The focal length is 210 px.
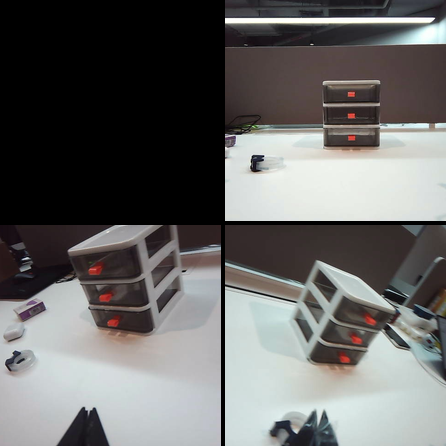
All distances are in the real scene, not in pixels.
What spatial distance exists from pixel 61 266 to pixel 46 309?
37.9cm

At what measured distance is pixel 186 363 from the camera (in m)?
0.289

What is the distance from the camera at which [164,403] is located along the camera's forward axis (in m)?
0.249

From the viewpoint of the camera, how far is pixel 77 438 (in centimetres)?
7.8

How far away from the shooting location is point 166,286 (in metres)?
0.375

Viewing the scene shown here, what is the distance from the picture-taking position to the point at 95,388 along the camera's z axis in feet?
0.982

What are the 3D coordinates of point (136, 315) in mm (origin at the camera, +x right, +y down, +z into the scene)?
(42, -34, 345)

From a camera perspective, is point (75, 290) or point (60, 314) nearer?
point (60, 314)

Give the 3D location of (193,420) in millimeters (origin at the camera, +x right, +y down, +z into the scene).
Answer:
(87, 90, 222)

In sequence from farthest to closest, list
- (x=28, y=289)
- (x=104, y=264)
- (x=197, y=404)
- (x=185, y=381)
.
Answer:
(x=28, y=289) → (x=104, y=264) → (x=185, y=381) → (x=197, y=404)

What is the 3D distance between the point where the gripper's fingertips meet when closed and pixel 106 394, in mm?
194

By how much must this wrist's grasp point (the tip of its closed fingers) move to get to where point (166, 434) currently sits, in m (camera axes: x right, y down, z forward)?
(0.067, 0.066, 0.122)

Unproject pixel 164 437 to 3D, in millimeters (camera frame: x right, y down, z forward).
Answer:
(56, 105, 217)

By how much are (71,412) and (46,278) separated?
26.15 inches

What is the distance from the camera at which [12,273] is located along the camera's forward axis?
1096 millimetres

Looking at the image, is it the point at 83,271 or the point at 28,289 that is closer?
the point at 83,271

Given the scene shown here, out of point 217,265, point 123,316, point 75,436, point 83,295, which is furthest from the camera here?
point 83,295

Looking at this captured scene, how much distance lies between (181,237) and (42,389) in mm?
562

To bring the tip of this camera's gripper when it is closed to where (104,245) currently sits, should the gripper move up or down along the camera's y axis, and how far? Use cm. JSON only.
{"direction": "up", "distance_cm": 16.5}

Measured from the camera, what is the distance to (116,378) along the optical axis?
0.305 m

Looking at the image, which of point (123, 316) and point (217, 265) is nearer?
point (123, 316)

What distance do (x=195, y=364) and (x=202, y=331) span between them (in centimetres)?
7.6

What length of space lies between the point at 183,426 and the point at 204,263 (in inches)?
18.60

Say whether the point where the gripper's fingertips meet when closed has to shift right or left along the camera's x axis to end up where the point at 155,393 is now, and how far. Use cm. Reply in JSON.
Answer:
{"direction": "right", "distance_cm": 6.6}

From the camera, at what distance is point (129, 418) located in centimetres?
24.6

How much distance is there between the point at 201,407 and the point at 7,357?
384mm

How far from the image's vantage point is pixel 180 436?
21.3 cm
